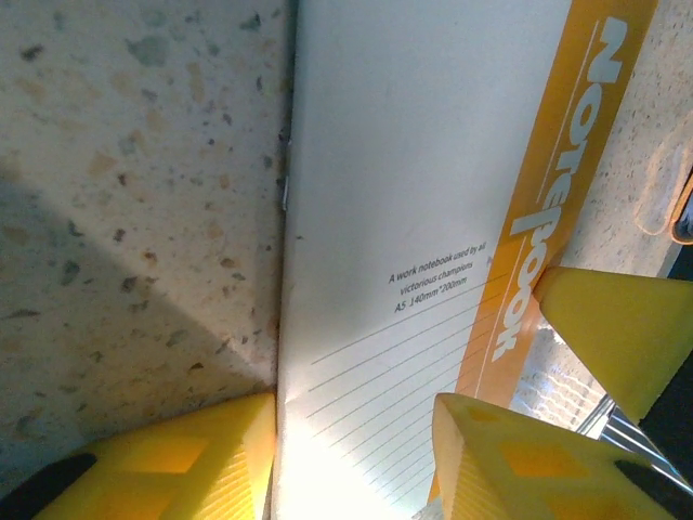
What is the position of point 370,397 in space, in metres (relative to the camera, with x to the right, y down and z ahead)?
(0.007, 0.038, 0.116)

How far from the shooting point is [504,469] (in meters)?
0.062

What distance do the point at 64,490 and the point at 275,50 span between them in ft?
0.222

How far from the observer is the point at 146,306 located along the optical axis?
0.211 feet

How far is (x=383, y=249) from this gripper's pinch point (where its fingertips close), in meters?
0.037

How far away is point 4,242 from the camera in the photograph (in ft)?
0.161

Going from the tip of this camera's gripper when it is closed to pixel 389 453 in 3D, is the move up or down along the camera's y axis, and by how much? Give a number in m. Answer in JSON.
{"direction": "down", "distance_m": 0.030}

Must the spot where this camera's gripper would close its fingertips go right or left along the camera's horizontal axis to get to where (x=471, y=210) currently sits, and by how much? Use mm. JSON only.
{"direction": "right", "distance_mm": 32}

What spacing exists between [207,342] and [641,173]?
0.734 ft

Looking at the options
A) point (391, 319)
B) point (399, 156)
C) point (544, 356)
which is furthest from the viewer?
point (544, 356)

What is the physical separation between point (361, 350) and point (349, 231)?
3.4 centimetres

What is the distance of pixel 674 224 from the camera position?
301 millimetres

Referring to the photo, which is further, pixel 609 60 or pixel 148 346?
pixel 609 60

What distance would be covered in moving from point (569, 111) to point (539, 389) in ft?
0.567

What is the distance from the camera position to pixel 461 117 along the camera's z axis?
93mm

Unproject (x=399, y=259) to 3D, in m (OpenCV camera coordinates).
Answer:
(0.012, 0.000, 0.099)

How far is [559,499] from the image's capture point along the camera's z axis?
0.057 m

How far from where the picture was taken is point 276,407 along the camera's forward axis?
9.5cm

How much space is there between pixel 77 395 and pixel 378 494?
0.385 feet

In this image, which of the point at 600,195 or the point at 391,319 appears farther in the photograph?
the point at 600,195

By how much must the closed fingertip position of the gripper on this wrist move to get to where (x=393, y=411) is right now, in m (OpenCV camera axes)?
(0.013, 0.012, 0.036)

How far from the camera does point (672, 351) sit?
0.316 feet

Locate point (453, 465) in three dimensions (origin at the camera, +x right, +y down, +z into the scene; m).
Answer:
(0.019, 0.037, 0.076)

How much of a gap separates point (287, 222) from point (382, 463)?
0.331ft

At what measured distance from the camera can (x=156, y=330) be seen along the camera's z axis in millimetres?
67

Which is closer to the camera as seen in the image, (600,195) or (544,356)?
(600,195)

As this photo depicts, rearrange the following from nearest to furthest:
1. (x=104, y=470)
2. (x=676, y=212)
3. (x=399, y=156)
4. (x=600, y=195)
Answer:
(x=104, y=470), (x=399, y=156), (x=600, y=195), (x=676, y=212)
